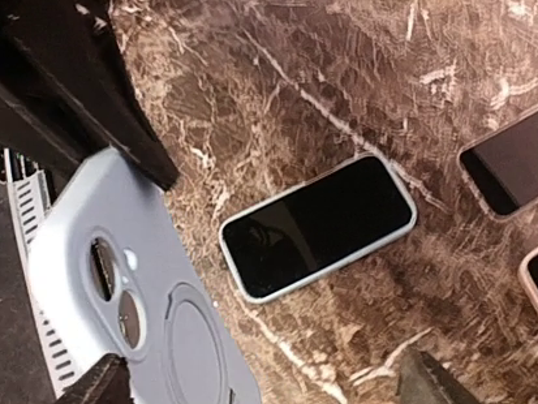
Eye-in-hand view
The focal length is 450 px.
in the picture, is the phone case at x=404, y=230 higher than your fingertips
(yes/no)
yes
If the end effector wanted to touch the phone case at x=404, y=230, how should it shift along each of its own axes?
4.2 in right, then 4.3 in down, then 8.3 in forward
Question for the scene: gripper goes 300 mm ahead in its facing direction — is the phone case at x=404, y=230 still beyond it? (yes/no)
no
